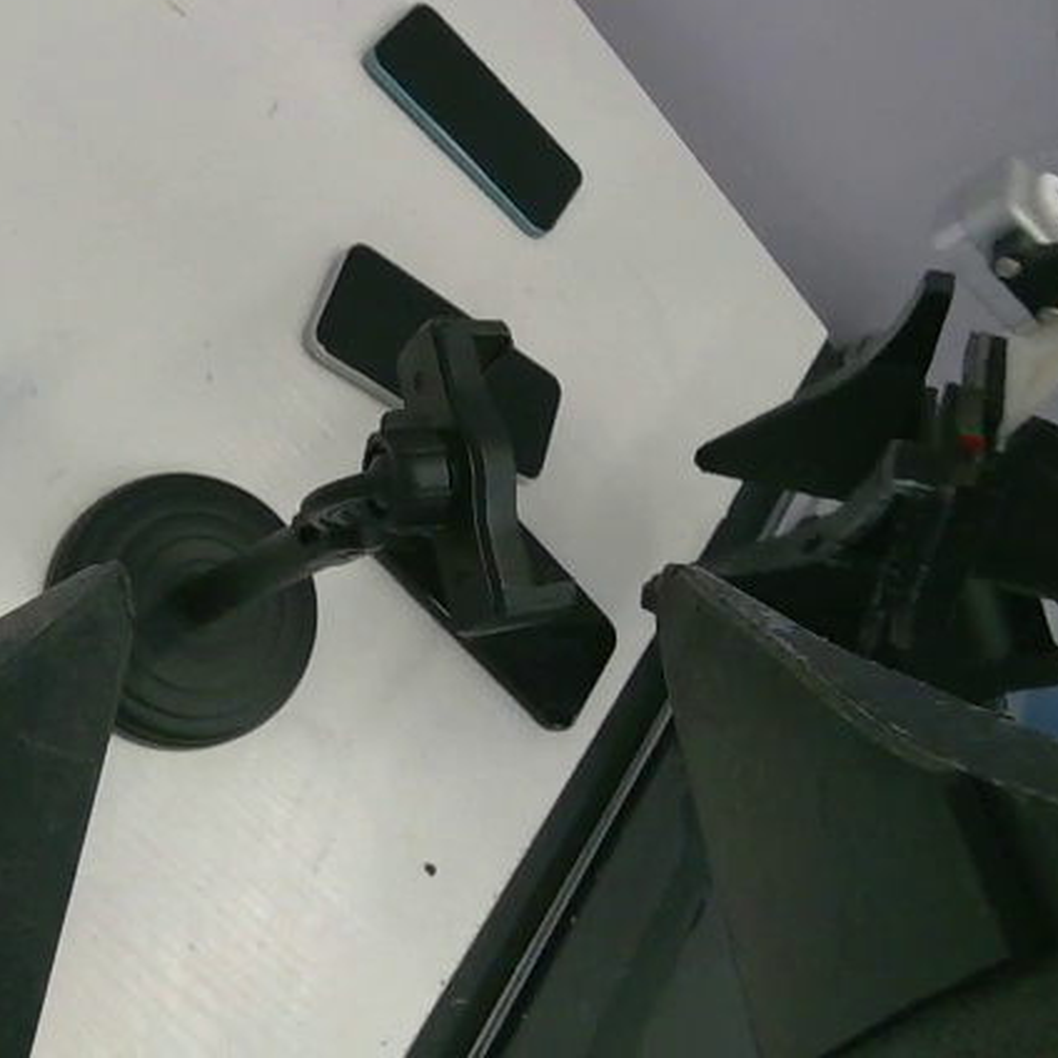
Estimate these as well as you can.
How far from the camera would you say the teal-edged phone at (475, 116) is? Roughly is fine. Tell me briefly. Approximately 0.57 m.
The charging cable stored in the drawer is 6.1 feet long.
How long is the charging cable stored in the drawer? 6.1 feet
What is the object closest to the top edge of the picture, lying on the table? It is a smartphone with a dark screen.
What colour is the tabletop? White
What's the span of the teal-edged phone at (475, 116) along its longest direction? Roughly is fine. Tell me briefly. 0.14 m, roughly.
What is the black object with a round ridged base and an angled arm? A phone stand
